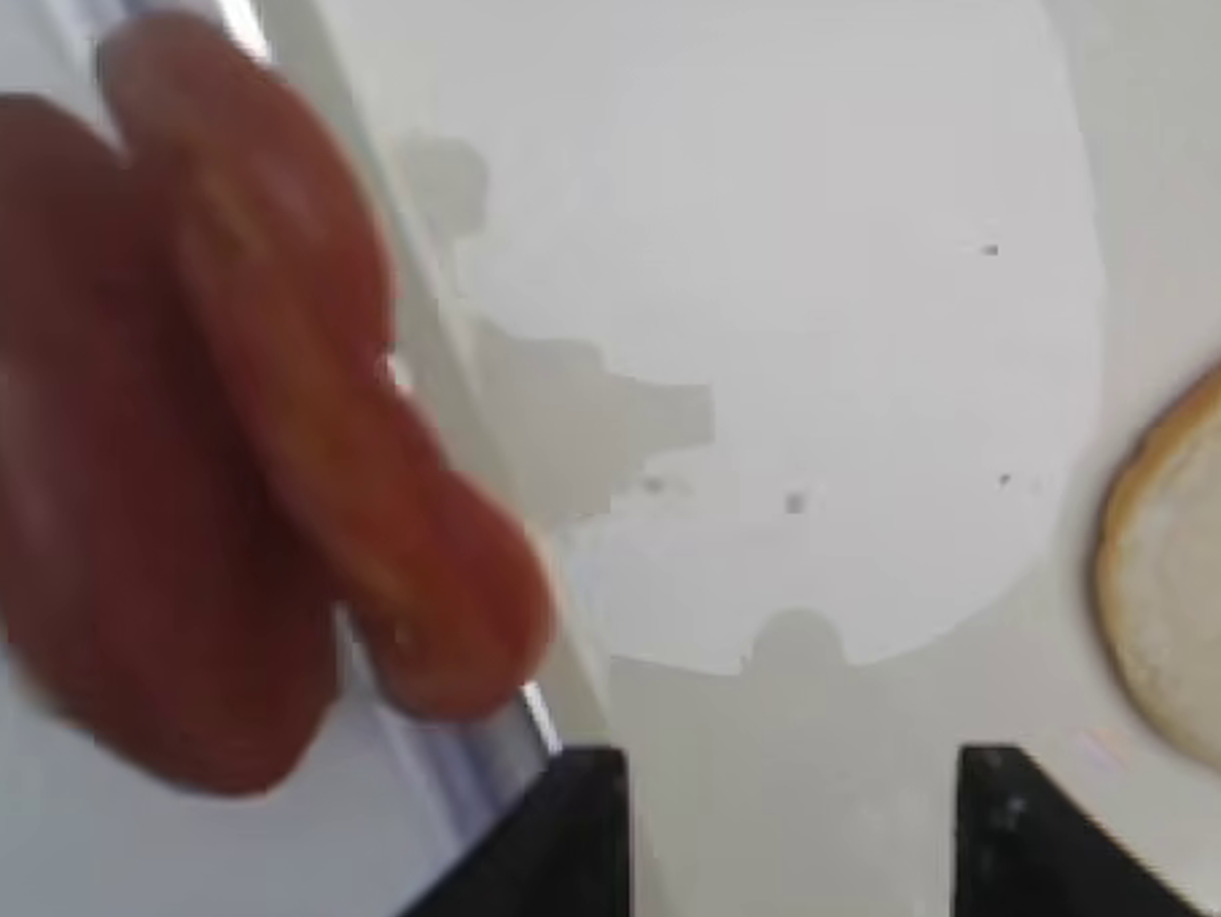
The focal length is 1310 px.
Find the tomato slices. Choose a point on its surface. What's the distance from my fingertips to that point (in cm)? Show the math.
Where the fingertips would meet: at (796, 841), depth ≈ 12.1 cm
Tomato slices: at (194, 439), depth ≈ 14.7 cm
Forward = object depth − fingertip depth = 14.7 − 12.1 = 2.6 cm
Right of the fingertips ≈ -6.7 cm
Down from the fingertips ≈ -3.9 cm
Straight-line distance = √(forward² + right² + down²) = √(2.6² + (-6.7)² + (-3.9)²) = 8.2 cm
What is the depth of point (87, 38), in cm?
18.0
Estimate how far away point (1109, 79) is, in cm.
22.1
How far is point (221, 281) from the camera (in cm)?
13.6
